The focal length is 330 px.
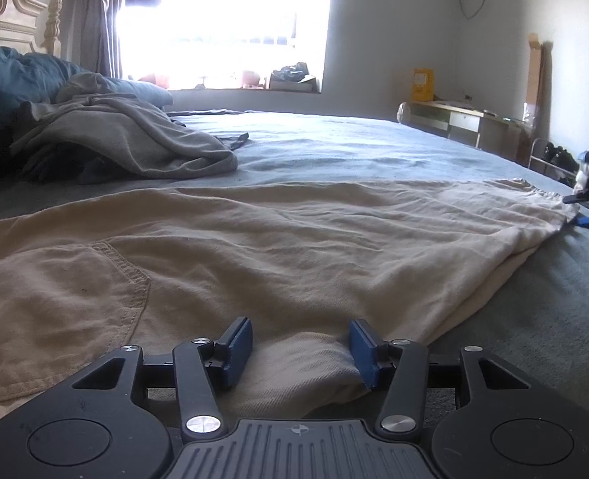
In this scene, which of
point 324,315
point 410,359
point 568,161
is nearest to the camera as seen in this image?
point 410,359

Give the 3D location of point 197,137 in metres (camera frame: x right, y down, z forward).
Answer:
(-0.161, -0.170, 0.513)

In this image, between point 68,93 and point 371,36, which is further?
point 371,36

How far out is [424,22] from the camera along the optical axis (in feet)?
6.42

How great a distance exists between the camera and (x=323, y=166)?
51.0cm

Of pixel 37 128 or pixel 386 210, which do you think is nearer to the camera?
pixel 386 210

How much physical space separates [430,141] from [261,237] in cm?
93.2

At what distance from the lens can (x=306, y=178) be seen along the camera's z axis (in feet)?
1.38

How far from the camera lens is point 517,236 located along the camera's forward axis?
237 millimetres

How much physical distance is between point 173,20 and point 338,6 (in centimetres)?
122.2

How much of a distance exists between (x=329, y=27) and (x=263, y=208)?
2.21 m

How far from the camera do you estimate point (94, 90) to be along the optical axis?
0.59 metres

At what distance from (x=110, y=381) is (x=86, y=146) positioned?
1.416 ft

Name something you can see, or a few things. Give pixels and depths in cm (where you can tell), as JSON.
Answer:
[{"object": "crumpled grey garment", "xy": [124, 143], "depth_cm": 41.8}, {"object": "grey-blue bed", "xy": [344, 147]}, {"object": "stitched back pocket", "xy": [58, 288], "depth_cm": 14.4}, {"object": "bright window", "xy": [230, 24]}]

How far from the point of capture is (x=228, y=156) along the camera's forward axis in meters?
0.46

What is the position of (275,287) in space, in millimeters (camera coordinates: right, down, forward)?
(-10, 25, 172)

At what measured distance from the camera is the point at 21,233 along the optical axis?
7.10 inches

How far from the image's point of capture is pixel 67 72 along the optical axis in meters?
0.64
